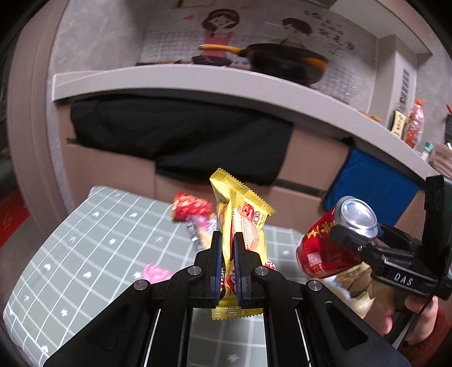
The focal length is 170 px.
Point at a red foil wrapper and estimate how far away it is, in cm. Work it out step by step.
Pixel: (186, 205)
Opposite edges: (172, 206), (211, 206)
Size in the image = 211 - 172 = 39 px
True size ~ 9.0 cm
Distance from the camera = focal length * true size / size in the image = 170 * 9.0 / 39 = 39.2 cm
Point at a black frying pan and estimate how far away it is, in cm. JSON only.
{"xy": [303, 66], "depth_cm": 40.2}
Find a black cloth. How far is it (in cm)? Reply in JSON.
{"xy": [190, 138], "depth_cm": 35.5}
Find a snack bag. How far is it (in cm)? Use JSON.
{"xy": [242, 212], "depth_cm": 14.5}
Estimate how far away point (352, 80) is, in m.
0.620
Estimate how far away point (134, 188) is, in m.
0.469
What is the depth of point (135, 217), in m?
0.377
